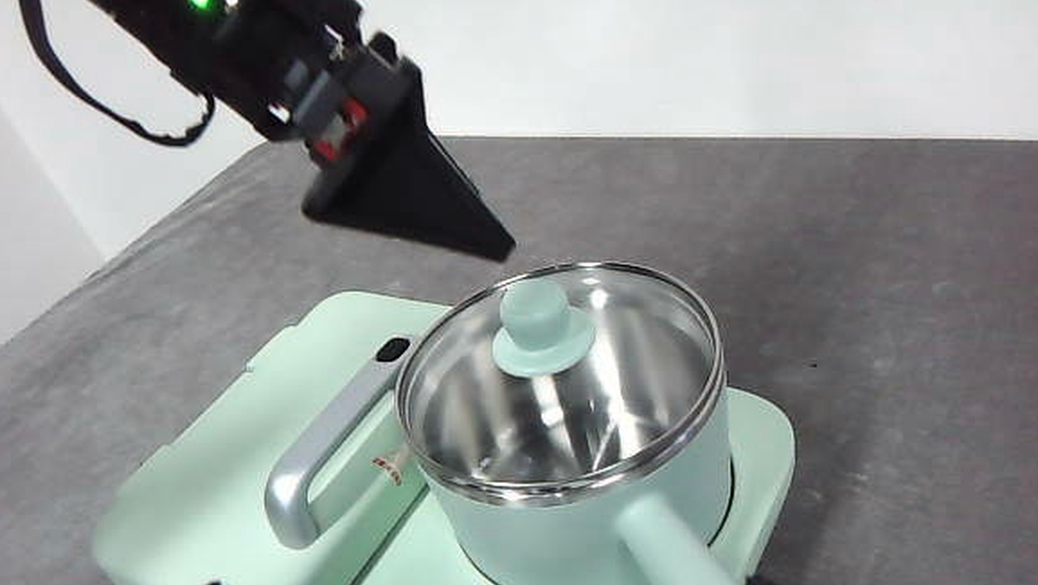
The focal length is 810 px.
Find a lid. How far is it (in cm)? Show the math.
Location: (565, 396)
Edges: (407, 433), (716, 330)
Size in pixels = √((716 - 407)² + (433 - 330)²) = 326 px
Real size ≈ 15.0 cm
Depth = focal length · real size / size in pixels = 810 · 15.0 / 326 = 37.3 cm
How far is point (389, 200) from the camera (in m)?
0.337
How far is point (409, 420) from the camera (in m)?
0.385
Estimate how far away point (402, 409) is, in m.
0.385
